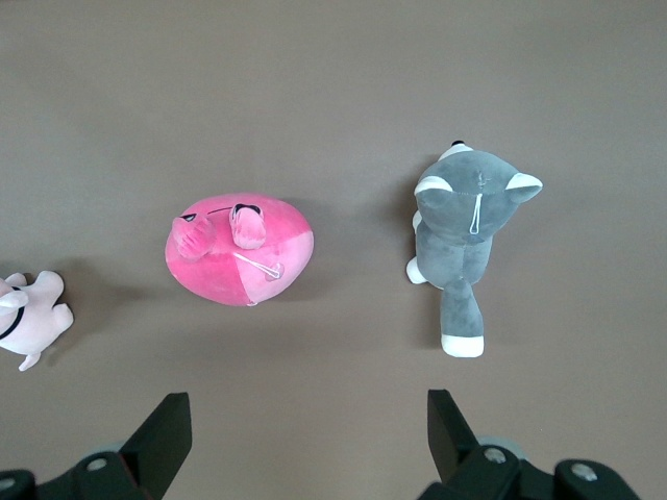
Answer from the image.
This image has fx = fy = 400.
(1) By how much should the gripper move forward to bring its tips level with the pink toy seen at <240, 247>?
a) 29.4 centimetres b) 63.3 centimetres
Solution: a
(2) Please tell me how far I should go up or down in the gripper's own frame to center on the pink toy seen at <240, 247>.
a) 3.1 centimetres down b) 3.1 centimetres up
Solution: b
(3) Give me the side offset to the pink toy seen at <240, 247>, measured from the fingertips.
a) 9.4 centimetres to the left b) 9.4 centimetres to the right
Solution: a
